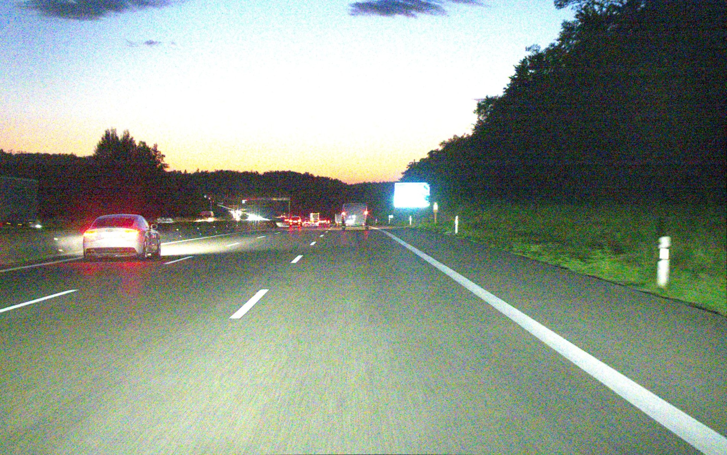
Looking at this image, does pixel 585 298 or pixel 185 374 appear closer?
pixel 185 374

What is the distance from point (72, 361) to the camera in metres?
12.7

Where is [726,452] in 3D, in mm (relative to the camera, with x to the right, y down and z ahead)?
(2325, 1451, 8252)

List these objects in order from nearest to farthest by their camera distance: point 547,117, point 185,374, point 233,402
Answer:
point 233,402
point 185,374
point 547,117

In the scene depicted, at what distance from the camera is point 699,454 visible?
322 inches

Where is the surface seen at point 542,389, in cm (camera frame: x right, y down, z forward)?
(155, 141, 1110)

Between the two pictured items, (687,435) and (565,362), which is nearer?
(687,435)

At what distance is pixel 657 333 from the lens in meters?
16.1

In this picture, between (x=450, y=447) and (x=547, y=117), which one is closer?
(x=450, y=447)

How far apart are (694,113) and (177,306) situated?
35465 mm

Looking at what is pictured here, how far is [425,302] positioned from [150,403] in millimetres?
10928

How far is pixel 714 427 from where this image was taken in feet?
30.2

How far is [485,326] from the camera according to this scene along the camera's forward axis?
16.7 m

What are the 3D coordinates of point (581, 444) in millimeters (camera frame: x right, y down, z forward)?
(1448, 1445, 8526)

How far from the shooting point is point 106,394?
10.5 metres

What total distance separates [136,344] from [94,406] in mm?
4598

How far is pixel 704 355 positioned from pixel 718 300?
763 cm

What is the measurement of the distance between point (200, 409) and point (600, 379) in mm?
3877

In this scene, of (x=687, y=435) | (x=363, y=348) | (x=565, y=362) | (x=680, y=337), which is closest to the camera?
(x=687, y=435)

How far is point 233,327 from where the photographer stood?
647 inches

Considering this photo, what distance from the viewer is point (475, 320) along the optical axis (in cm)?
1746

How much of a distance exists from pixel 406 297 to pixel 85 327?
6.90 m

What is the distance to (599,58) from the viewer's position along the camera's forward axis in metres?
71.4
